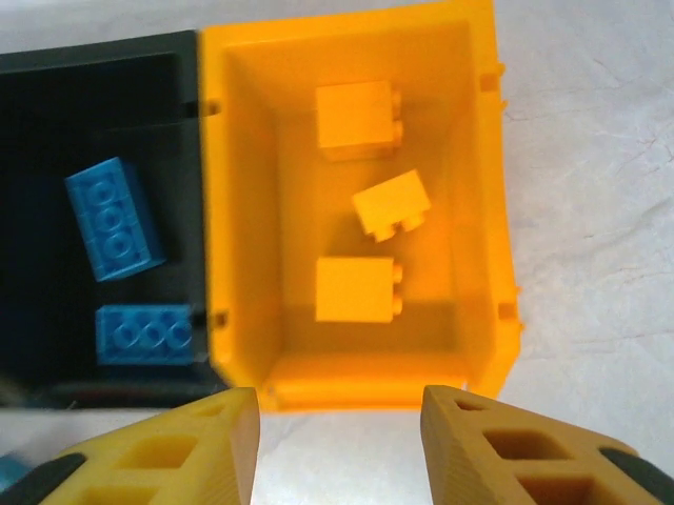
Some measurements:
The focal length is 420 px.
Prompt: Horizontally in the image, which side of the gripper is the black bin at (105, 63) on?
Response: Left.

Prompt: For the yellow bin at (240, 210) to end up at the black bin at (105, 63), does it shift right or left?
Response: Left.

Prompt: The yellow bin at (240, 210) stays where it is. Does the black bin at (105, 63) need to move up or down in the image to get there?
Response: Down.

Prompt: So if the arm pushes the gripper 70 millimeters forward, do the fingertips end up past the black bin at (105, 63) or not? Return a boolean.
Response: False

